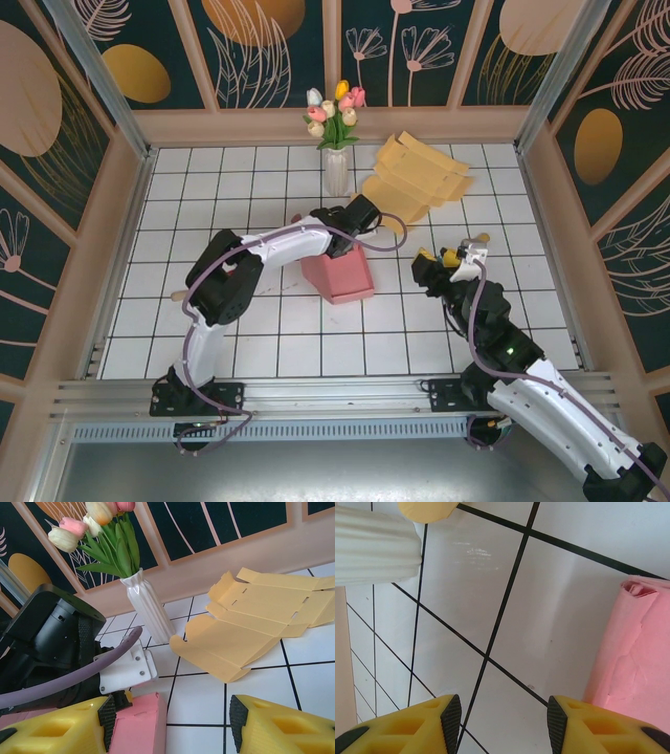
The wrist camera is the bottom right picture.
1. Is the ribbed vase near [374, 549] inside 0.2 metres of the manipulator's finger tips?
Yep.
